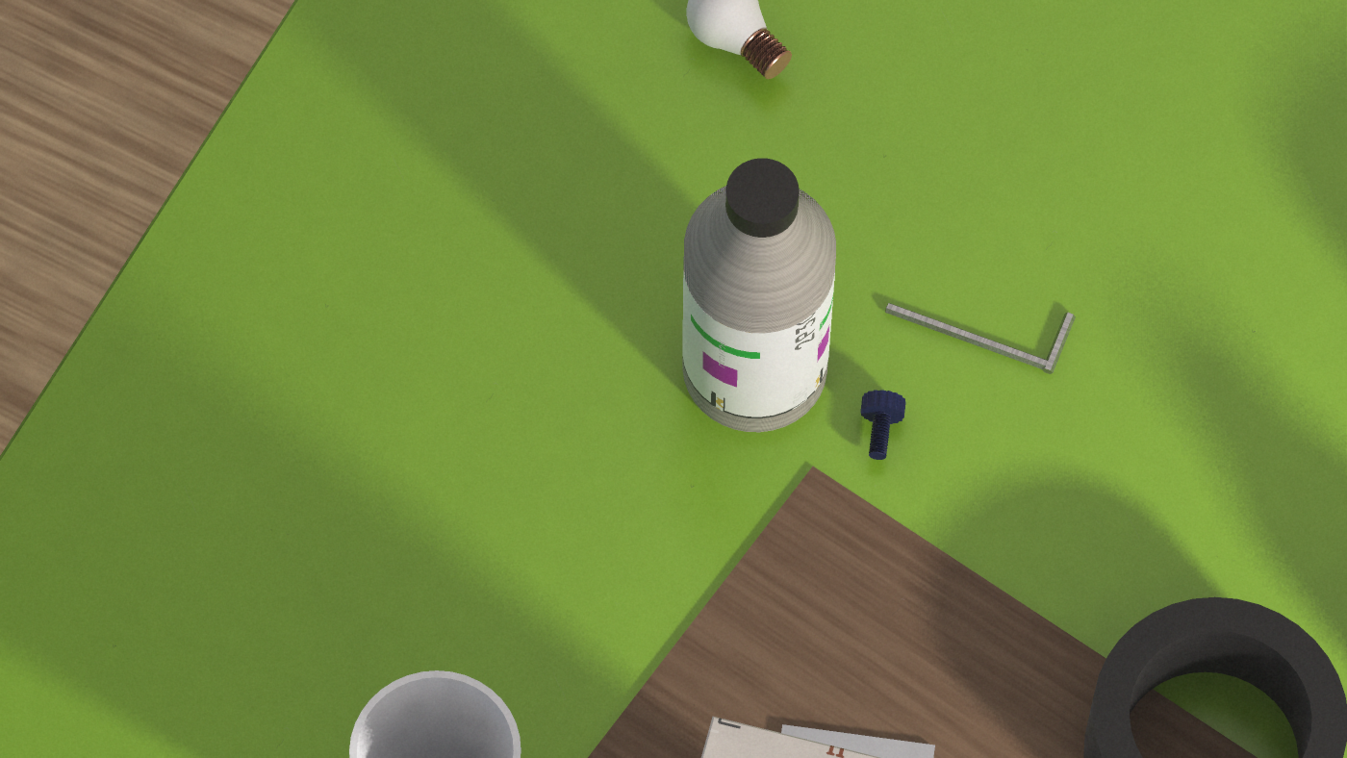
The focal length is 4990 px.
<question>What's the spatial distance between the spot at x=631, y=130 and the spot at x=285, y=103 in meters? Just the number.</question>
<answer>0.16</answer>
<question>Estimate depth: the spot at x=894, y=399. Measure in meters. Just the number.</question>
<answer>2.17</answer>
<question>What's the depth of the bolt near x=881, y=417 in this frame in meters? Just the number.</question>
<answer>2.17</answer>
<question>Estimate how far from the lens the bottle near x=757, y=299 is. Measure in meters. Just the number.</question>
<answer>2.07</answer>
